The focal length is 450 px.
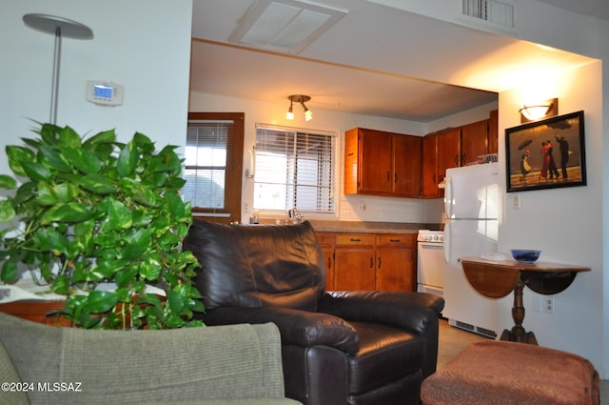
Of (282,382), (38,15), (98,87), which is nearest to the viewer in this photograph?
(282,382)

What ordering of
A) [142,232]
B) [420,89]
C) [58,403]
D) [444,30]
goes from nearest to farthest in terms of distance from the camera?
[58,403] → [142,232] → [444,30] → [420,89]

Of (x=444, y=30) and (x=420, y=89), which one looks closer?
(x=444, y=30)

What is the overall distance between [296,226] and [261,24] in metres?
1.30

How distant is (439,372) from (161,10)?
200cm

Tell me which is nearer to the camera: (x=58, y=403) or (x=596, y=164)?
(x=58, y=403)

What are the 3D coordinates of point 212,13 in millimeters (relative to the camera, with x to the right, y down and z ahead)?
(-558, -1145, 2713)

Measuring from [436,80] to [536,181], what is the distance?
1131 millimetres

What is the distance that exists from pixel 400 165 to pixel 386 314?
11.8 feet

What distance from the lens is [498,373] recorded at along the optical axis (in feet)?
5.13

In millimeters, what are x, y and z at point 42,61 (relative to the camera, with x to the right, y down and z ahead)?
(-1147, -616, 1954)

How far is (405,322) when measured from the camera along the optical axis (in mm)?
2188

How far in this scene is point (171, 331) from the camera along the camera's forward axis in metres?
1.02

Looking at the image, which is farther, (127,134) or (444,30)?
(444,30)

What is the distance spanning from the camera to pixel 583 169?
319 centimetres

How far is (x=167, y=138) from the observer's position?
2125 mm

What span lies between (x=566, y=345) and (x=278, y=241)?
235 cm

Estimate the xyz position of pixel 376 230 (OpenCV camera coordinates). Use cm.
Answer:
(82, 32, 511)

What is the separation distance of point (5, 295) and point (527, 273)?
9.82ft

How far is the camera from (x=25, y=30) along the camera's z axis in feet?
6.32

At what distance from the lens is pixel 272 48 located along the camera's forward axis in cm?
319

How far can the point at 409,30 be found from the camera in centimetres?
283

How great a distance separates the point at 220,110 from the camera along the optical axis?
5113 mm
